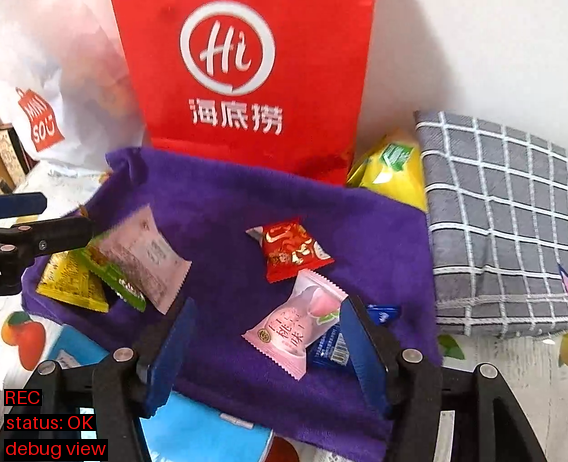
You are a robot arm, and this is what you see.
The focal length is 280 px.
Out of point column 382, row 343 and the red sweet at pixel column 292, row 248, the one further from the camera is the red sweet at pixel column 292, row 248.
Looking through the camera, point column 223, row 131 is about 0.256 metres away.
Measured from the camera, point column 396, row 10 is 0.208 metres away.
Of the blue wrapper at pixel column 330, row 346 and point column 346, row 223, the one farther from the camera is point column 346, row 223.
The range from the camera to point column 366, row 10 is 0.142 metres.
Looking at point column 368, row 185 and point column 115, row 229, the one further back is point column 368, row 185.
